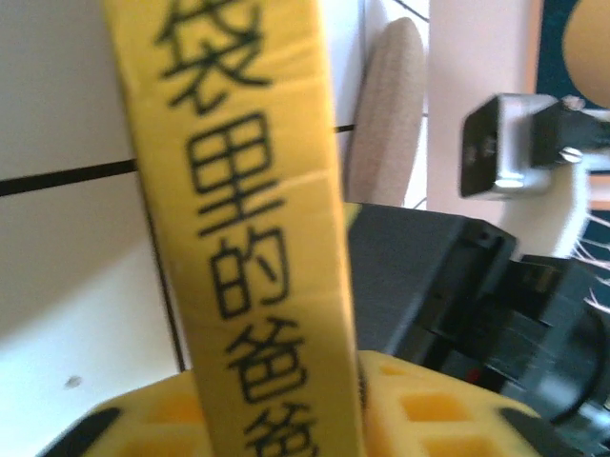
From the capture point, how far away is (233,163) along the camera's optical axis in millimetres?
43

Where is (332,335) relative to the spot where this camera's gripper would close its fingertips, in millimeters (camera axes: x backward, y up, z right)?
(44, 20, 2)

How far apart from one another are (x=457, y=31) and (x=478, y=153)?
0.36 m

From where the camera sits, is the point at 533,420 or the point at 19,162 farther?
the point at 19,162

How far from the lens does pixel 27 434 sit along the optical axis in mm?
102

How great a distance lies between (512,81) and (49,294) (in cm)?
51.0

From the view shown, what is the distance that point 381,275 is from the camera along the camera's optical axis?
126 millimetres

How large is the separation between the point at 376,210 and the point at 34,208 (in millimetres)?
100

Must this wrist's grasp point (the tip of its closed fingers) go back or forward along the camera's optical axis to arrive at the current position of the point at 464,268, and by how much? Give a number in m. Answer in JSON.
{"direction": "forward", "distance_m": 0.037}

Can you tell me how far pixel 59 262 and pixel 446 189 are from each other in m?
0.47

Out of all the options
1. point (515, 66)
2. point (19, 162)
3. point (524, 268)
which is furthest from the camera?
point (515, 66)

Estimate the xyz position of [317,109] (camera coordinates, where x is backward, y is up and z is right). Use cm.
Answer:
(-4.3, 1.4, 0.2)

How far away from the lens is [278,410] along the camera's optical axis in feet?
0.17

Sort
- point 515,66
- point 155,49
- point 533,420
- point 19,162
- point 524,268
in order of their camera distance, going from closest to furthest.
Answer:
1. point 155,49
2. point 533,420
3. point 19,162
4. point 524,268
5. point 515,66

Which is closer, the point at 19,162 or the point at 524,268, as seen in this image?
the point at 19,162

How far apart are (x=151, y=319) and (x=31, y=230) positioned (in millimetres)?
50

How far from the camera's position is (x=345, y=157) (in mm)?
256

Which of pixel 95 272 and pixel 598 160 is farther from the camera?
pixel 598 160

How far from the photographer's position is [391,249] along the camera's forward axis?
0.13 metres

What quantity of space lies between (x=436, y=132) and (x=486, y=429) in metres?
0.47

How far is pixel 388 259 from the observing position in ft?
0.41

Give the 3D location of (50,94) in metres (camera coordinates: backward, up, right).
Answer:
(-0.099, 0.036, -0.067)

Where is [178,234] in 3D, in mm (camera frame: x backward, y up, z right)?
(-44, 0, -15)

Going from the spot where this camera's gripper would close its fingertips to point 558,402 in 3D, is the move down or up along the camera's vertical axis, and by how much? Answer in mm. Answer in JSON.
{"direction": "down", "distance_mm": 27}

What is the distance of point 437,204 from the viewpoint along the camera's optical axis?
1.613 ft

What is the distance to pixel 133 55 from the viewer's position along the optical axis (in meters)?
0.04

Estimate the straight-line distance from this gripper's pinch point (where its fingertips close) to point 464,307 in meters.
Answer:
0.07
